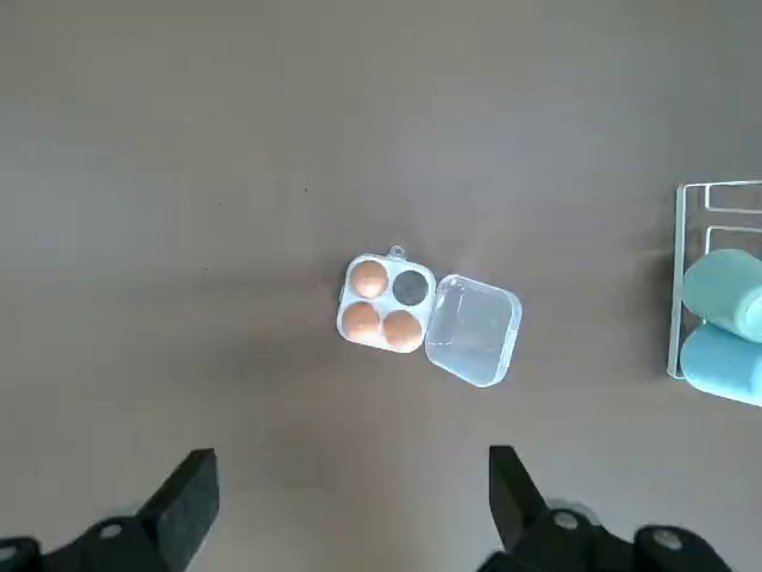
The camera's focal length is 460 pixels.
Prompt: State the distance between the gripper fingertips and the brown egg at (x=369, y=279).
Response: Approximately 35.8 cm.

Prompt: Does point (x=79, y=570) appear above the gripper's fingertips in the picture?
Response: No.

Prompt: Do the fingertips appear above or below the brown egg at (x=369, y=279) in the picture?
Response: Below.

